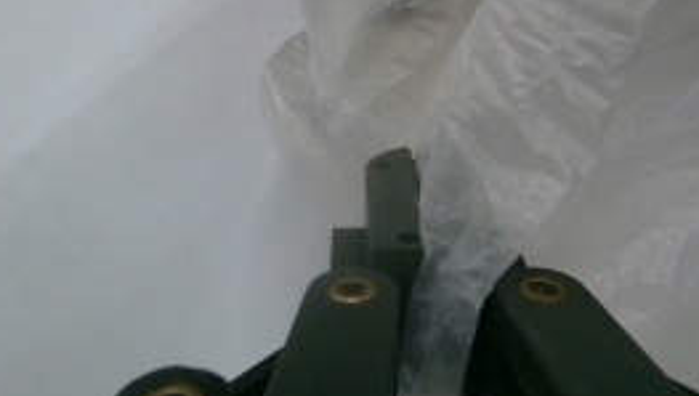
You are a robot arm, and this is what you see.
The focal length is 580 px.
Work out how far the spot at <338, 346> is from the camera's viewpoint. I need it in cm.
Roughly 6 centimetres

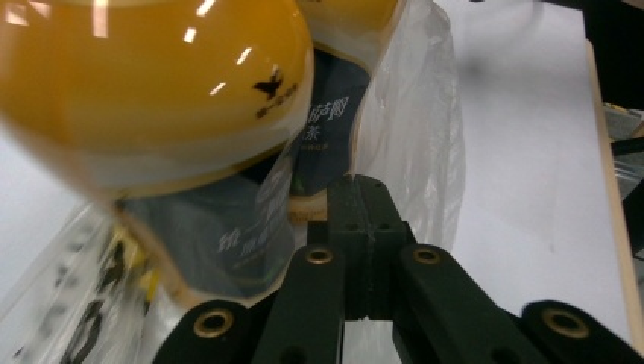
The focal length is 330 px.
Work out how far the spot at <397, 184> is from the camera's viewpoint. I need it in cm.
Roughly 21 centimetres

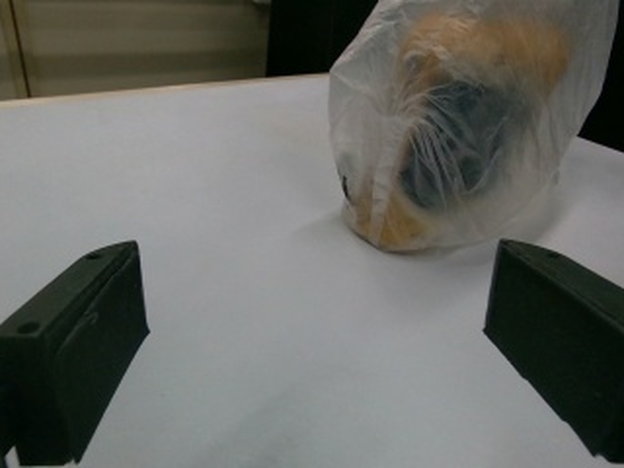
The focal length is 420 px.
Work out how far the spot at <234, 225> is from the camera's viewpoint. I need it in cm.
Roughly 29 centimetres

